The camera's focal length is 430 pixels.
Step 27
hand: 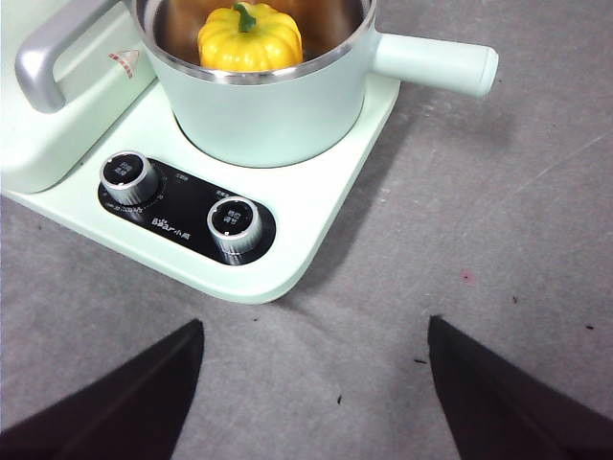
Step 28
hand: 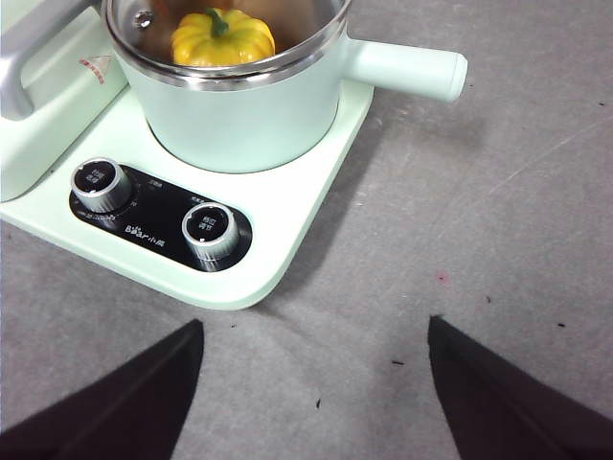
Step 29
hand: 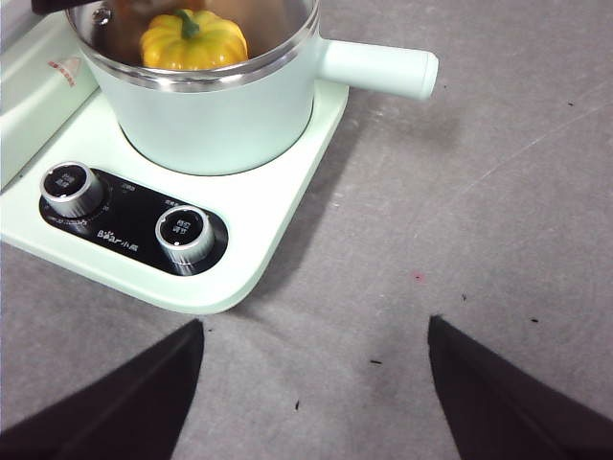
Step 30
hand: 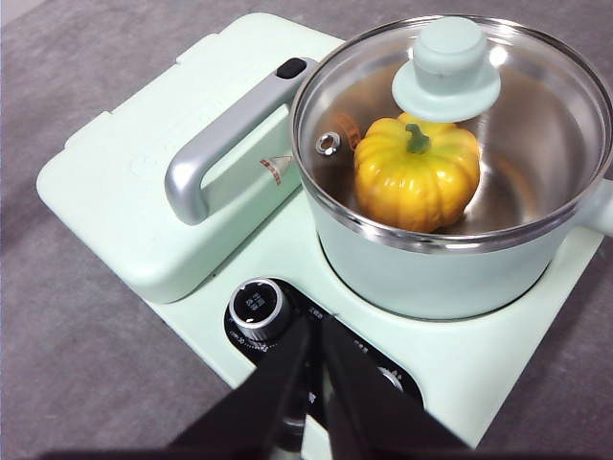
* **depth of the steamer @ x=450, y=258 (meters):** 0.19
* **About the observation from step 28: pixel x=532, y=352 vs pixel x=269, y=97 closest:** pixel x=269, y=97
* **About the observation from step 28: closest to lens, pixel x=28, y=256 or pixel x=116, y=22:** pixel x=116, y=22
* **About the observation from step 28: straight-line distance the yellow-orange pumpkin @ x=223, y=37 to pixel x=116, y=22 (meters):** 0.07
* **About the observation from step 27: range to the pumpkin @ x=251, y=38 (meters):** 0.31
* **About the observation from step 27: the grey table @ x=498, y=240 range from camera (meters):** 0.35
